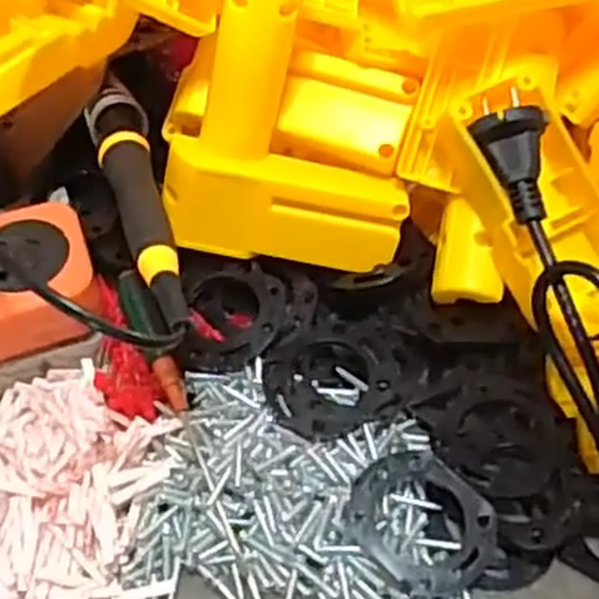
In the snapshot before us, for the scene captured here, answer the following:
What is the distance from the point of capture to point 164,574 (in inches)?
14.03

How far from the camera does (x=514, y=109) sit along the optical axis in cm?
37.3

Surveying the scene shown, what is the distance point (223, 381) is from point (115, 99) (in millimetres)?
152

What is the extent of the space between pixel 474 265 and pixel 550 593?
0.143 m

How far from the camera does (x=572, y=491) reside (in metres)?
0.375

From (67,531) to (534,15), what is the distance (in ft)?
1.020

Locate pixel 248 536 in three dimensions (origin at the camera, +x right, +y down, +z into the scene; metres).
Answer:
(-0.022, 0.099, 0.365)

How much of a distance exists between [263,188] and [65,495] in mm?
161

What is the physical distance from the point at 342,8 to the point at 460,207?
11.0 cm

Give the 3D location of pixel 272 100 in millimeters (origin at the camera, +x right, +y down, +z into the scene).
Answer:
(-12, -90, 393)

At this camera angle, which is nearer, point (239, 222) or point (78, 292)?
point (78, 292)

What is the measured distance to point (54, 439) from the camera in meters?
0.377

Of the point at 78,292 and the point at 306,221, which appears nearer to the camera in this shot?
the point at 78,292

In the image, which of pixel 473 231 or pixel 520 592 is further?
pixel 473 231

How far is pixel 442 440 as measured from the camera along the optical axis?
0.388 m

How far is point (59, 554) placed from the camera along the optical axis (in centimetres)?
35.2

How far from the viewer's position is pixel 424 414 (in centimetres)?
40.0

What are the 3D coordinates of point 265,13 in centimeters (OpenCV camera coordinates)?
(-1.5, -12.1, 36.4)

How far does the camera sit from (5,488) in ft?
1.191

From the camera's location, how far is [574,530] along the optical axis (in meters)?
0.370

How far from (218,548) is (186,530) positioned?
15 mm
